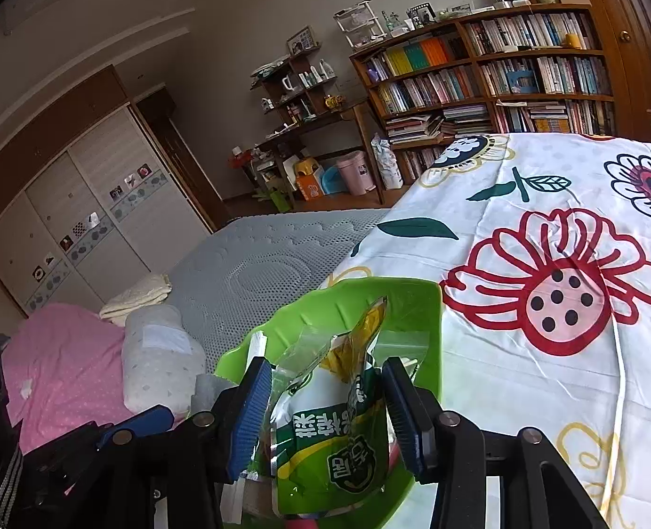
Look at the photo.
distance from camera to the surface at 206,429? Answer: 0.07 m
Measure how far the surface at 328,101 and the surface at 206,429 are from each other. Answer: 2.53 m
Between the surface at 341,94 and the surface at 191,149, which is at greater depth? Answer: the surface at 191,149
